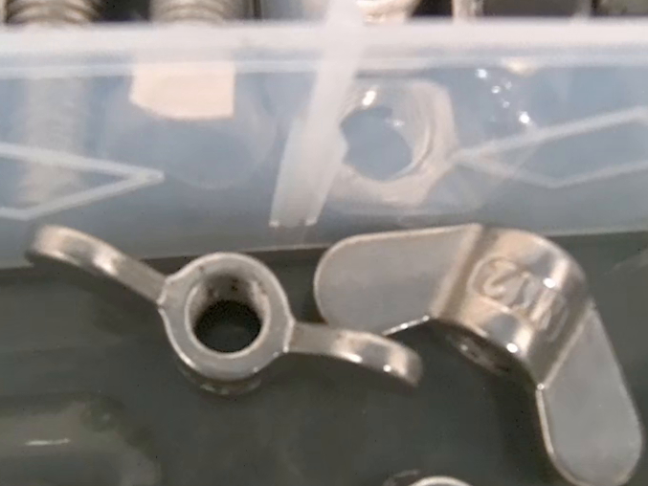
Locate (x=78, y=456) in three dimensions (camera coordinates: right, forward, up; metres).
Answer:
(-0.039, 0.095, -0.032)

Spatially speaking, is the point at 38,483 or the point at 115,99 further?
the point at 38,483

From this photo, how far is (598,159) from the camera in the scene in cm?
9.0

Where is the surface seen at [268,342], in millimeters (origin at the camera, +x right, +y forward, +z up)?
(-8, 89, -13)

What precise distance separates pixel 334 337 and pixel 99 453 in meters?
0.041

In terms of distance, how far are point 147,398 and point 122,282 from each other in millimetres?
22

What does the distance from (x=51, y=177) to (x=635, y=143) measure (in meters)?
0.072

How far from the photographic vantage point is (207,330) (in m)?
0.097

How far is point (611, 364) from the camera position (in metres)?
0.099

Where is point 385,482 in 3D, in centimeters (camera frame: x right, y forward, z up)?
(1.0, 10.1, -3.7)

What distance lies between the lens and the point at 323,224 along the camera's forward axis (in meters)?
0.098

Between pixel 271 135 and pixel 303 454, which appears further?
pixel 303 454

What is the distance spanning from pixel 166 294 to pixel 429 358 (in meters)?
0.046

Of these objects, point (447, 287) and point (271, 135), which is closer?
point (271, 135)

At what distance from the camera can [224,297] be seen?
0.092 meters

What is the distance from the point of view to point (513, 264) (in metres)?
0.098

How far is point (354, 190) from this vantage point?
8.9cm

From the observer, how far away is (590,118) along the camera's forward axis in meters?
0.080

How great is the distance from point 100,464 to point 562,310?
0.244ft

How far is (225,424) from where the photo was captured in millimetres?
100

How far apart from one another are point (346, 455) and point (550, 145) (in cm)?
5.2
